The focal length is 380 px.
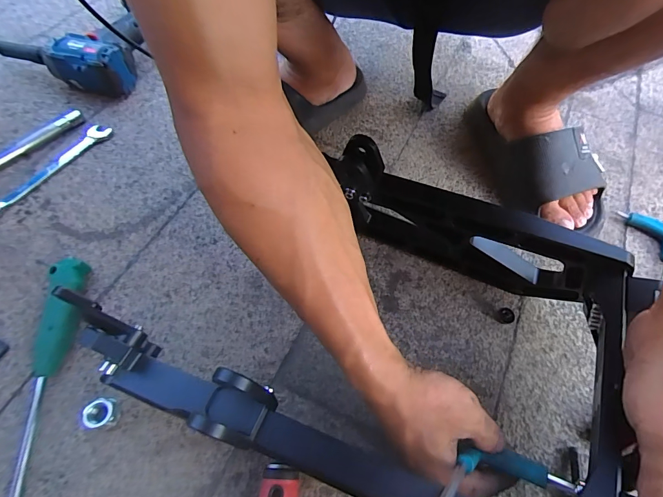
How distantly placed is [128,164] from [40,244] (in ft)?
0.435

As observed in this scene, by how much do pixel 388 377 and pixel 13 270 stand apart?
412 millimetres

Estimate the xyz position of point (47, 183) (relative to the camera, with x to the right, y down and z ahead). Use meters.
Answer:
(-0.340, -0.078, 0.484)

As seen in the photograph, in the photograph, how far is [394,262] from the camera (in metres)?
0.425

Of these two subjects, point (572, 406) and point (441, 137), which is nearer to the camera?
point (572, 406)

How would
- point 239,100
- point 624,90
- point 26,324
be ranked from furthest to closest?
point 624,90 > point 26,324 > point 239,100

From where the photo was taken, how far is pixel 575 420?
13.25 inches

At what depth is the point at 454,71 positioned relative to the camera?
59.1cm

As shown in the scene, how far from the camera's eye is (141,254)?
43.5 centimetres

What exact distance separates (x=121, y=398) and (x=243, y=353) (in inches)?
4.40

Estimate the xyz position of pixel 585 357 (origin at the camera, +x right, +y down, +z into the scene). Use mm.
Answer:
(261, 112, 366)

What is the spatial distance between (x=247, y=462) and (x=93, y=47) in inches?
21.19

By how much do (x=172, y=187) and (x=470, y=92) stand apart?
0.449 metres

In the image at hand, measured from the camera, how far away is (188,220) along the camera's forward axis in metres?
0.456

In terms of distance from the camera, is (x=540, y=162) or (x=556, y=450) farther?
(x=540, y=162)

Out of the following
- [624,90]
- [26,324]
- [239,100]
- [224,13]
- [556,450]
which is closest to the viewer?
[224,13]

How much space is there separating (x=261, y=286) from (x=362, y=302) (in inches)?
6.76

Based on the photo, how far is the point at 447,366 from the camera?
1.203ft

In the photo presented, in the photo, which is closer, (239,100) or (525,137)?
(239,100)

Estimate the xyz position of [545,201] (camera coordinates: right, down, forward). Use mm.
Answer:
(247, -54, 415)

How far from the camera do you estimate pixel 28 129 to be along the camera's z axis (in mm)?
521

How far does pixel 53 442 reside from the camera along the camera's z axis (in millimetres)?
344

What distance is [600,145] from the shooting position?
514 millimetres
